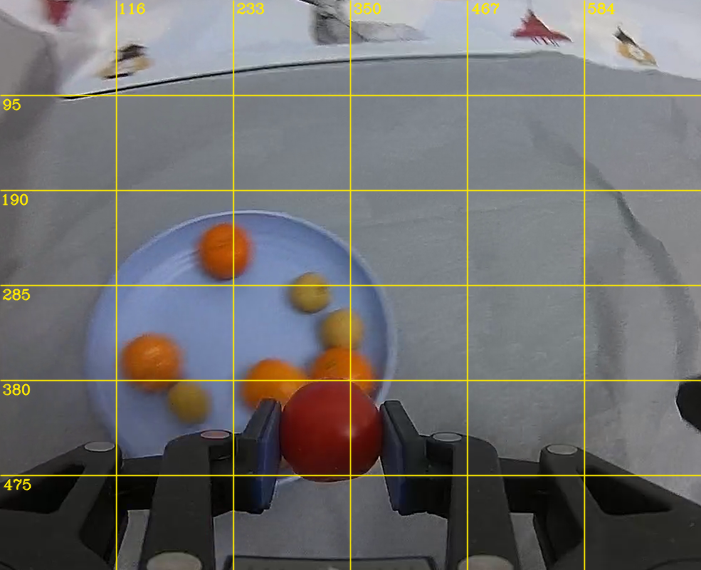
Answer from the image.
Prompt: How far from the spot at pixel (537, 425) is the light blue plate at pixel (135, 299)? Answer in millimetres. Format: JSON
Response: {"result_mm": 284}

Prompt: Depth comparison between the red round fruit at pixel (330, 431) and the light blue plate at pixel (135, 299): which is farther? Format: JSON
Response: {"result": "light blue plate"}

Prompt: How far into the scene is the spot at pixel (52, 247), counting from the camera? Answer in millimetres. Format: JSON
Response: {"result_mm": 376}

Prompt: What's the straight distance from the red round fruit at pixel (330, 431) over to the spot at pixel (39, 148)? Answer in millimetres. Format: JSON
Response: {"result_mm": 421}

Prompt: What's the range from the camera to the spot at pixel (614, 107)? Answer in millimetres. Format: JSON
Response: {"result_mm": 496}

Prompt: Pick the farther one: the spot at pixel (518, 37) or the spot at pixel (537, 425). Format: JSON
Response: {"result": "spot at pixel (518, 37)"}

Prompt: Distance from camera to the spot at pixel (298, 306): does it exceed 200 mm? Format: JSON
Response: {"result": true}

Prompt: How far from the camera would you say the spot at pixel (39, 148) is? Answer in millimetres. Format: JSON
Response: {"result_mm": 408}

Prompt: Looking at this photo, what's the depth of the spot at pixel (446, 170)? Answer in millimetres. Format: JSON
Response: {"result_mm": 440}

